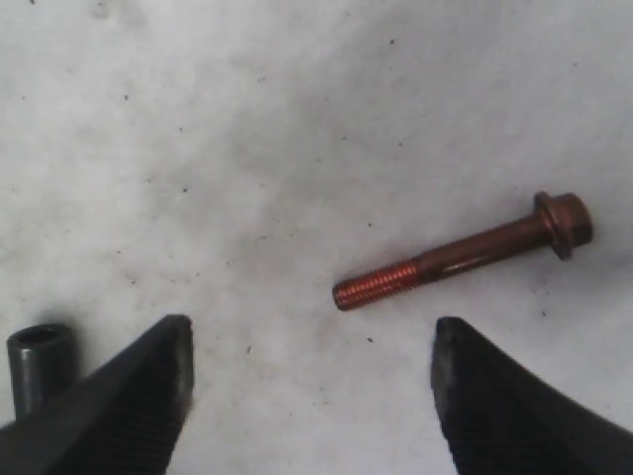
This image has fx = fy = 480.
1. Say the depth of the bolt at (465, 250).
14.6 cm.
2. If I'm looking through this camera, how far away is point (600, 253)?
15.2 cm.
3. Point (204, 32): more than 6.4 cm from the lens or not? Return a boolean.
True
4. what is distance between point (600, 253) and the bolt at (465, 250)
4.4 cm.
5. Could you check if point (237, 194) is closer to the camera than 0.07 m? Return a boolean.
False
